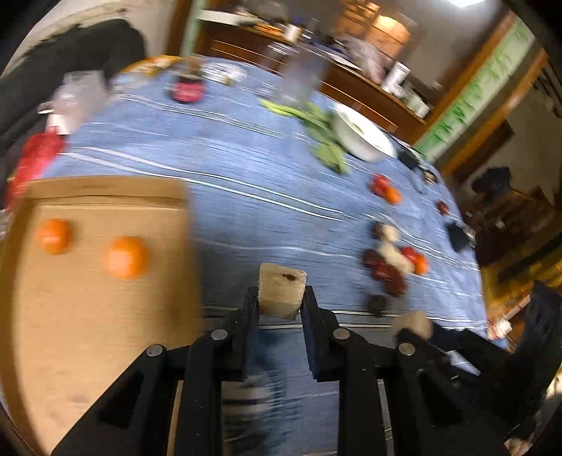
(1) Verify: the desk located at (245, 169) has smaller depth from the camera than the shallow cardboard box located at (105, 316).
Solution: Nope.
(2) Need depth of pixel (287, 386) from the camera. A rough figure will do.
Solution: 16 cm.
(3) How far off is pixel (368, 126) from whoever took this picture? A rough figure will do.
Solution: 41 cm.
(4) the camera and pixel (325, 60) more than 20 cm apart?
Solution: Yep.
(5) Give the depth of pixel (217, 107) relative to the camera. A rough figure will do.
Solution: 32 cm.
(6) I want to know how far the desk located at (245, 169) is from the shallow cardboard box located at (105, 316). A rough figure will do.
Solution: 23 cm.
